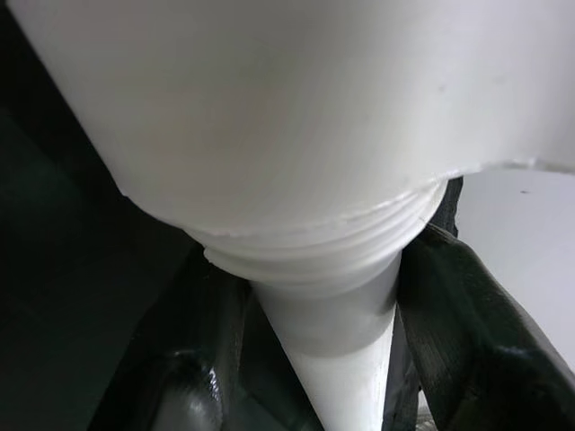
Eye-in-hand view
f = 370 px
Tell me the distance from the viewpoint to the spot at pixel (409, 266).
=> 7.6 centimeters from the camera.
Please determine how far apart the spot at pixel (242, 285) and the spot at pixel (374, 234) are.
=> approx 2.9 centimeters
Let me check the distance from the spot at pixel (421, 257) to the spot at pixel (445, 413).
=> I get 2.8 centimeters.
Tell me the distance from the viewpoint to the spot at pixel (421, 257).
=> It's 7.1 centimeters away.
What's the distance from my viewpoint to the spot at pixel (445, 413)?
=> 6.5 centimeters, roughly.
